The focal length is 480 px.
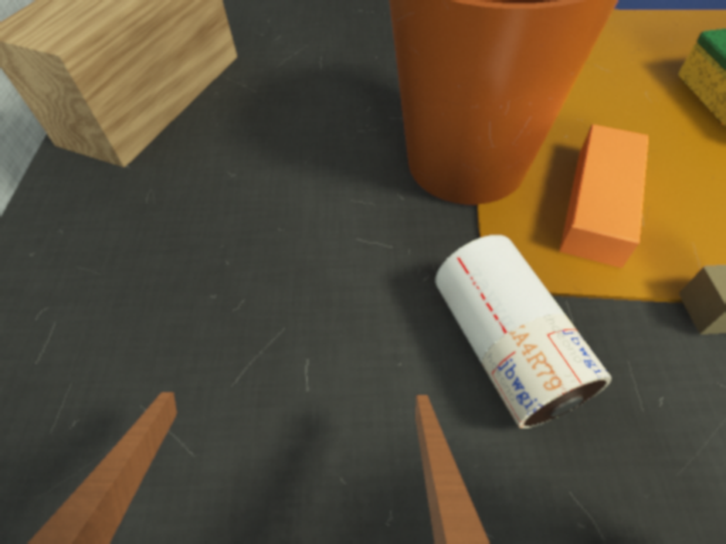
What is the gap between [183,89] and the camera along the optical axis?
0.281 m

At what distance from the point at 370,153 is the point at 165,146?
0.115 meters

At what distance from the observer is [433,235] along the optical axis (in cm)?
22.3

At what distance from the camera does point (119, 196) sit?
24.6 centimetres

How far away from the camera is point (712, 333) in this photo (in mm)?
186

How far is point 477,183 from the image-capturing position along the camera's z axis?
8.50 inches

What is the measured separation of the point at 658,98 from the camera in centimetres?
27.2

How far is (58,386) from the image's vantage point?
18.6 cm

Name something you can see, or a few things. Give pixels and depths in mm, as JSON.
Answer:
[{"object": "battery", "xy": [519, 332], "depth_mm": 155}, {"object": "block", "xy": [607, 197], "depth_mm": 205}, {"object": "cup", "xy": [487, 85], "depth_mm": 169}]

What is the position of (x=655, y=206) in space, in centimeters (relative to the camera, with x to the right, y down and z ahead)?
(13.7, -3.1, 22.5)

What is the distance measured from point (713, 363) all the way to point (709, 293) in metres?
0.027

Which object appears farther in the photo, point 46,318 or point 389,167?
point 389,167

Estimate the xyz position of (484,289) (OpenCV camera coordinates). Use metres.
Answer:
(0.042, 0.006, 0.166)

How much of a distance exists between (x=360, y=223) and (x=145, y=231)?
10.4 centimetres

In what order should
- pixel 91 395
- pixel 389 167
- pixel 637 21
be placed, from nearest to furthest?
pixel 91 395 < pixel 389 167 < pixel 637 21

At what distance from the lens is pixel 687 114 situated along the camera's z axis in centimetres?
26.3

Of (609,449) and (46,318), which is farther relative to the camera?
(46,318)

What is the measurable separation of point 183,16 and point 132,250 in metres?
0.137
